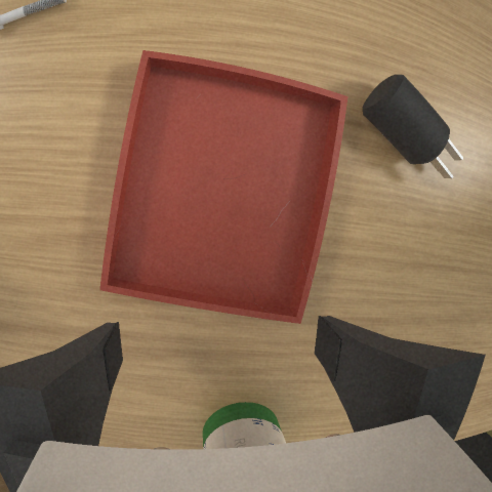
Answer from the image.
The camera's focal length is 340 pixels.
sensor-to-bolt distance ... 13 centimeters
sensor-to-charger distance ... 12 centimeters
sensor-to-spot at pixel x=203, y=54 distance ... 14 centimeters
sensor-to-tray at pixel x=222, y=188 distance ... 15 centimeters
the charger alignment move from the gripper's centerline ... 8 centimeters right, then 9 centimeters up
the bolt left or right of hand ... left
